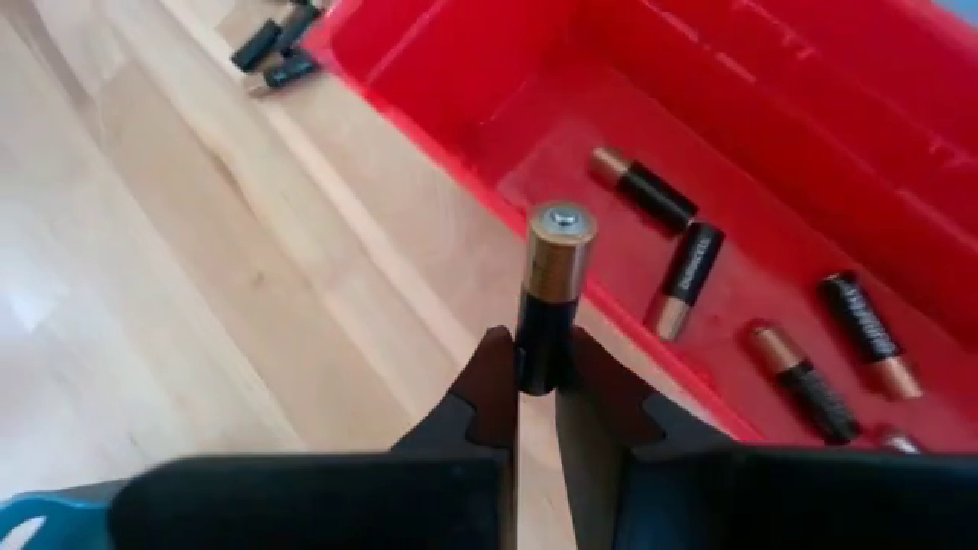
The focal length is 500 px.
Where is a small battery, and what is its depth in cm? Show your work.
Pixel: (844, 297)
Endpoints: (830, 275), (907, 398)
Apparent size = √((907 - 830)² + (398 - 275)²) = 145 px
Actual size ≈ 5.2 cm
Depth = focal length · actual size / apparent size = 500 · 5.2 / 145 = 17.9 cm
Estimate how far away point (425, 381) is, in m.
0.228
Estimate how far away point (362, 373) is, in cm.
23.5
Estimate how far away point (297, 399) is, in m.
0.240
